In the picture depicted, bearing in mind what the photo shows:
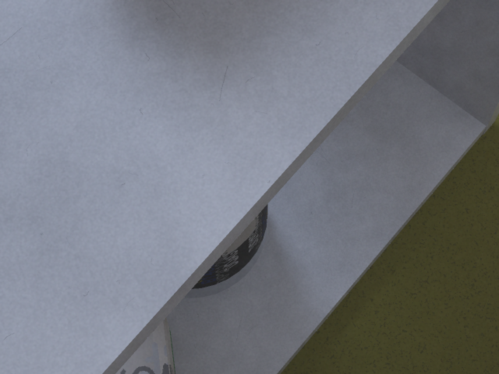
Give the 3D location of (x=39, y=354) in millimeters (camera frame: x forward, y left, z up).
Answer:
(243, 45, -36)

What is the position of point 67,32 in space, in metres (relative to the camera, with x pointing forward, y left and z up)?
(0.271, 0.044, 0.037)

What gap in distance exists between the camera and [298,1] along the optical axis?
27.3cm

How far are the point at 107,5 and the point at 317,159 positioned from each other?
0.857ft

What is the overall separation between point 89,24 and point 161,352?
20.9 centimetres

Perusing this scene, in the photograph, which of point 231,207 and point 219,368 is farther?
point 219,368

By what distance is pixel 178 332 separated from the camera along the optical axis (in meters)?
0.495

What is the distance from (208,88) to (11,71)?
47mm

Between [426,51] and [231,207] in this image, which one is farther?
[426,51]

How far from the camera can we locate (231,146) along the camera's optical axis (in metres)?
0.260

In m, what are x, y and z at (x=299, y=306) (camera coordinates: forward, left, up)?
(0.499, -0.022, -0.053)

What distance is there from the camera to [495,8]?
0.448 meters

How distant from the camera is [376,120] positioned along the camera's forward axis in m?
0.531

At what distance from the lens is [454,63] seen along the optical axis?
1.657 ft

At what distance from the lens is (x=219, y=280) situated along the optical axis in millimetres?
484

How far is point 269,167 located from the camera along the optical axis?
10.16 inches

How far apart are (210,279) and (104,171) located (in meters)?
0.225

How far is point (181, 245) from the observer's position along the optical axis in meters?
0.251

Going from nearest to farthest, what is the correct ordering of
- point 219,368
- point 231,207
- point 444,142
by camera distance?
1. point 231,207
2. point 219,368
3. point 444,142

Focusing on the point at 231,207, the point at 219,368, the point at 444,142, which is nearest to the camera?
the point at 231,207

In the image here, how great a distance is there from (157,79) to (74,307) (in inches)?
2.26

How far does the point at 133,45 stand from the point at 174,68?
0.012 meters
